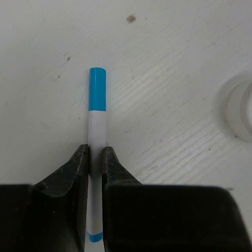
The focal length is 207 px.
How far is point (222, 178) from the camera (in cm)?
15.3
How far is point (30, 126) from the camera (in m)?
0.153
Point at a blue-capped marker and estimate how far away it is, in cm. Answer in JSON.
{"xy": [96, 89], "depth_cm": 14.6}
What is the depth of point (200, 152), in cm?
15.3
